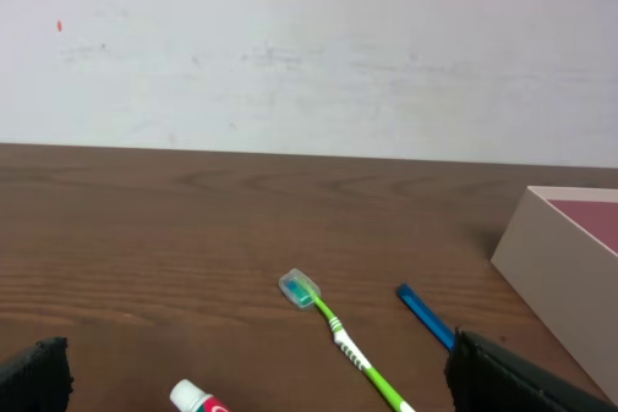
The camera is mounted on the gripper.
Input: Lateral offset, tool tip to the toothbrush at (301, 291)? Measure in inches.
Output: 1.7 inches right
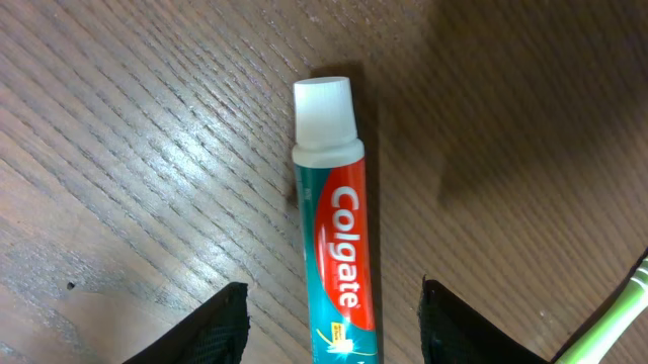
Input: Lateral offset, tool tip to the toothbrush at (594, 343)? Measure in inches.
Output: 4.6 inches right
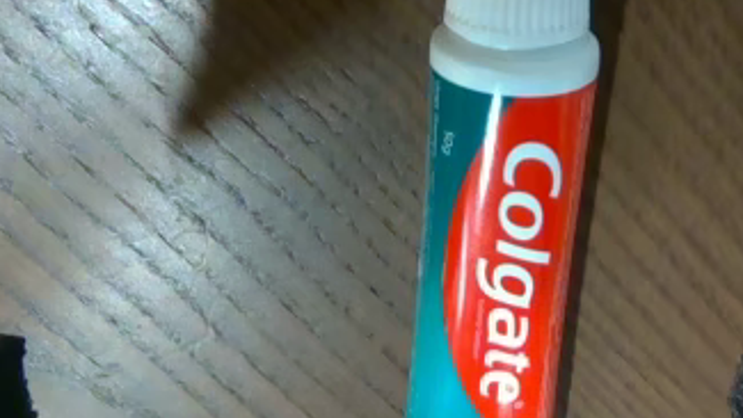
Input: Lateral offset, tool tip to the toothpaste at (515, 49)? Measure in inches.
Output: 0.8 inches right
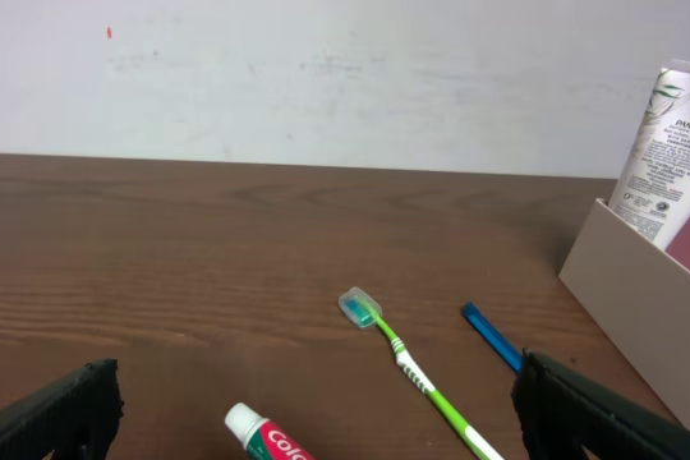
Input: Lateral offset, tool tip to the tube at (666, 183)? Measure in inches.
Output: 11.1 inches right
